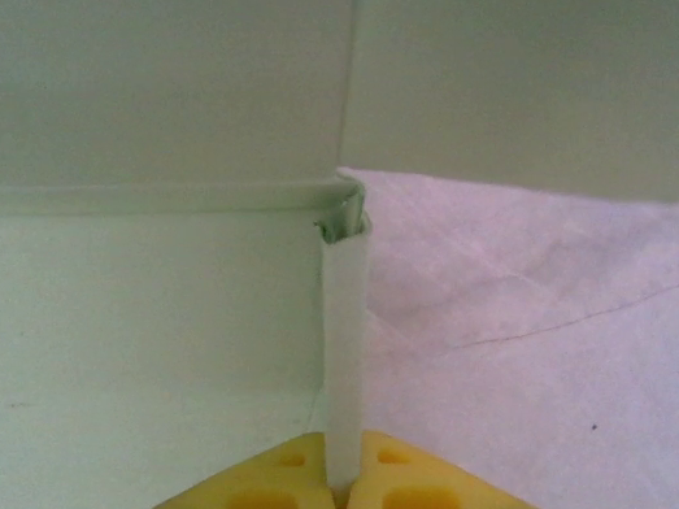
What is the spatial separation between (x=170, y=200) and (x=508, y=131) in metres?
0.069

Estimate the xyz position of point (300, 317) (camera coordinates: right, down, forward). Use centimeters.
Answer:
(-0.8, 1.3, 10.7)

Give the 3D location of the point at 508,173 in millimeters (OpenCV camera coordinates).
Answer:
(35, -17, 106)

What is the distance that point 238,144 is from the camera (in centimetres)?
9.9

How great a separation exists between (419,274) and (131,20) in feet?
0.245

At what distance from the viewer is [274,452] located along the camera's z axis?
0.267ft

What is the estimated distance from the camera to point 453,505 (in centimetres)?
6.7

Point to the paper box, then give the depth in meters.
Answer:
(120, 347), 0.104 meters

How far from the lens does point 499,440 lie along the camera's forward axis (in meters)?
0.117

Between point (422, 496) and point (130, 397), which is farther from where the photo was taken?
point (130, 397)

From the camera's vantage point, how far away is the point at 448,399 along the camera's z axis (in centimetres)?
11.4

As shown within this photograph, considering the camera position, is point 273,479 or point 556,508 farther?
point 556,508

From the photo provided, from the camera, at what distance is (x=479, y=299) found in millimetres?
111

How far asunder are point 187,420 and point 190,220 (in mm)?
43

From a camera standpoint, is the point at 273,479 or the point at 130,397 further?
the point at 130,397

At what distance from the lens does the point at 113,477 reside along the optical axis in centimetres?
10.8

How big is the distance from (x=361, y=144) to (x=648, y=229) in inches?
2.58

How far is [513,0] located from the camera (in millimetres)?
101
